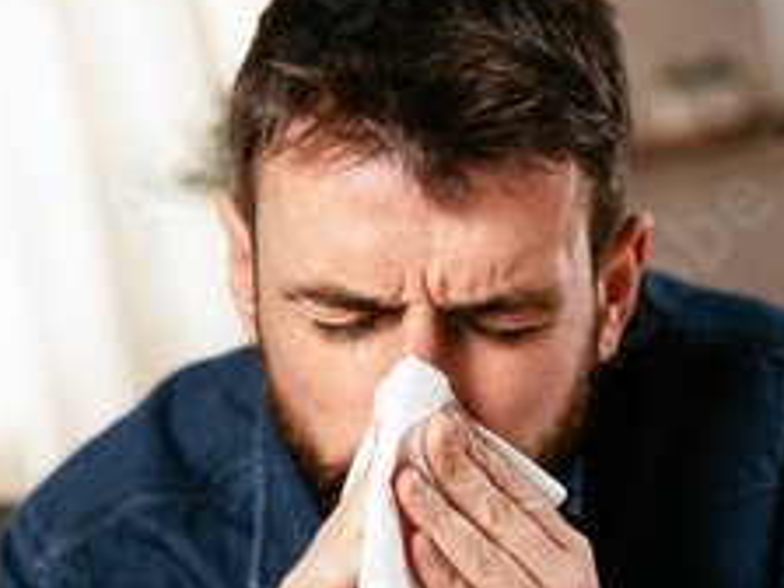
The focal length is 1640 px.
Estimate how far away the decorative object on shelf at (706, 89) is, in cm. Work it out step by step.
Endpoints: (648, 96), (752, 96)
Actual size ≈ 18.8 cm
Size in the image = 752 - 648 = 104 px
Distance from the camera = focal length * actual size / size in the image = 1640 * 18.8 / 104 = 296.5 cm
